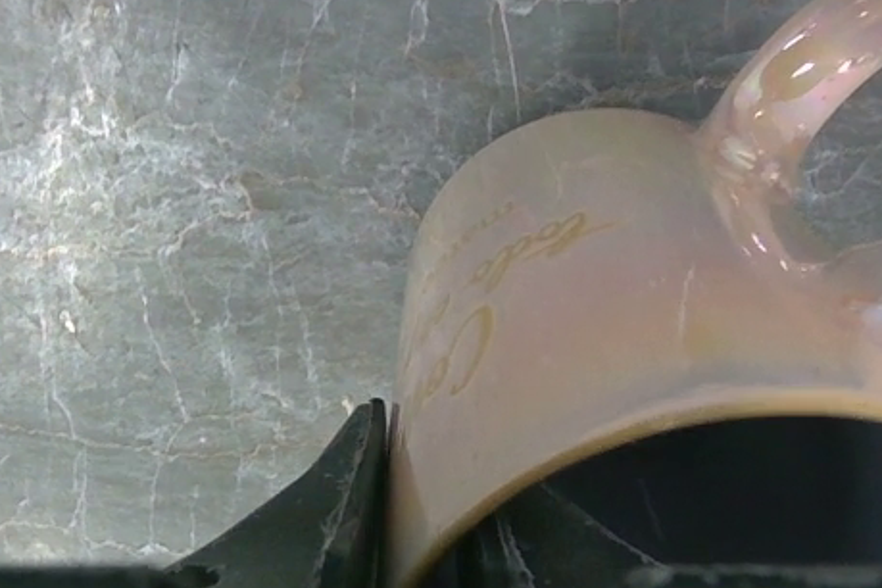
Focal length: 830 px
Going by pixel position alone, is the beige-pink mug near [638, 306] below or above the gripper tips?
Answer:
Above.
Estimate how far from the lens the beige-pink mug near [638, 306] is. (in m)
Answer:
Roughly 0.112 m.
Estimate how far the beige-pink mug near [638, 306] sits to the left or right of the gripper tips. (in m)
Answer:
0.030 m right.
